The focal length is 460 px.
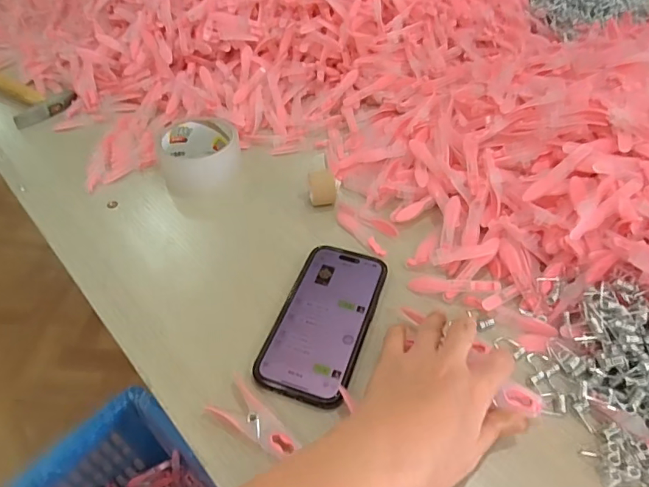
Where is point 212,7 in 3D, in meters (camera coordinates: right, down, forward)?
(-0.164, -0.347, 0.679)

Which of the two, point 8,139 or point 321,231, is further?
point 8,139

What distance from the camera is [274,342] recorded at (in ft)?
1.245

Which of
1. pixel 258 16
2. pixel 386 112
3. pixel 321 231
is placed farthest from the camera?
pixel 258 16

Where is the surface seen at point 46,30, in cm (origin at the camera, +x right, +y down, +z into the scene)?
(-48.7, -37.3, 81.1)

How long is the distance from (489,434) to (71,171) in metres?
0.543

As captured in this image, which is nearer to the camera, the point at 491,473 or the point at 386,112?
the point at 491,473

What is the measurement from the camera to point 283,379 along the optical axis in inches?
13.99

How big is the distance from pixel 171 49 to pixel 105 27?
0.461ft

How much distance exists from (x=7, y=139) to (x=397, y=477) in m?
0.620

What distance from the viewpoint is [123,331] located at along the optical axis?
1.288 feet

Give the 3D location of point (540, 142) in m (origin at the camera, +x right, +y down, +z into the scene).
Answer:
(0.217, -0.102, 0.465)

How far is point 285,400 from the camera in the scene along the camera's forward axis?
0.353 metres

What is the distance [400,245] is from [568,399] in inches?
7.71

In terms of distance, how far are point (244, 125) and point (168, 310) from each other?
0.950ft

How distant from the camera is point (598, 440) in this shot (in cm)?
32.8

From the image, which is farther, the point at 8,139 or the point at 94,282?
the point at 8,139

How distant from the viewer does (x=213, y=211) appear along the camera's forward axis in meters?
0.514

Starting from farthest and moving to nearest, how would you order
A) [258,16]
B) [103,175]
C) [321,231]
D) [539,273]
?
[258,16], [103,175], [321,231], [539,273]

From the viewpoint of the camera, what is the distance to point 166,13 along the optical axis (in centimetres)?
68.0

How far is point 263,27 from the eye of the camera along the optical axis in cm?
67.6

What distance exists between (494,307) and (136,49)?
59.5 cm

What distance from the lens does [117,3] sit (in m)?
0.710
